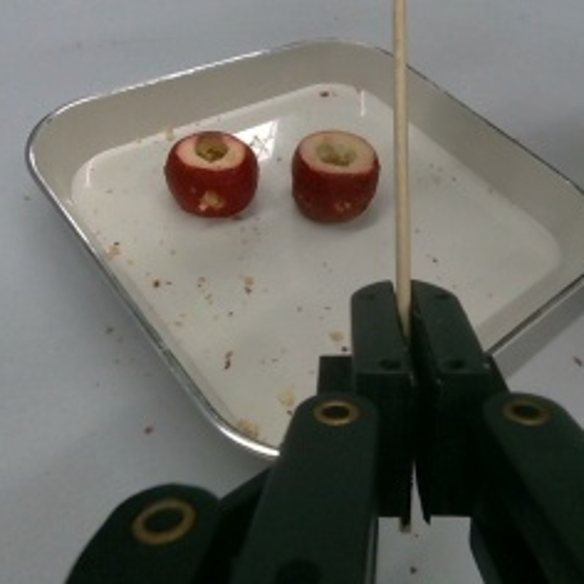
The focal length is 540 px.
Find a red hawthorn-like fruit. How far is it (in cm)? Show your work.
Position in the image: (211, 169)
Opposite edges: (164, 174), (258, 174)
Size in the image = 258 - 164 = 94 px
Real size: about 2.9 cm
Depth = focal length * real size / size in the image = 540 * 2.9 / 94 = 16.7 cm
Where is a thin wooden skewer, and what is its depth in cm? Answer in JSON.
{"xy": [404, 298], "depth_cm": 9.3}
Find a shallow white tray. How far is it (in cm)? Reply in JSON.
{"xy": [236, 288], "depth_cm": 16.0}
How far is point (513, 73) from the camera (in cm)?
27.8
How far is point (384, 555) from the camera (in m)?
0.12
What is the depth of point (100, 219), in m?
0.17
